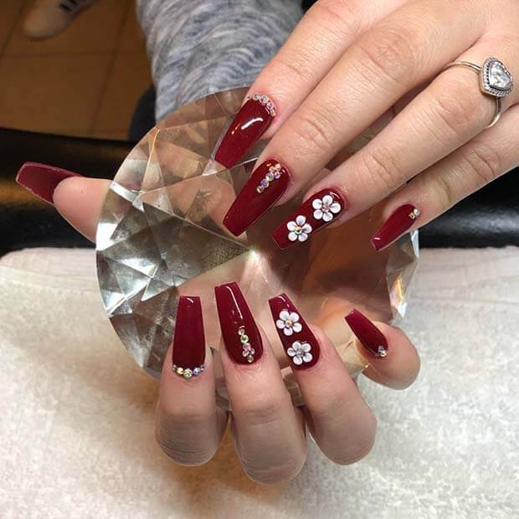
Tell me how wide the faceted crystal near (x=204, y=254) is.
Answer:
I'd say 10.2 cm.
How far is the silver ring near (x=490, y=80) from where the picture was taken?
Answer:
Maybe 29.8 cm.
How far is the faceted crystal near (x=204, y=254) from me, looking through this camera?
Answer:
About 32.0 cm from the camera.
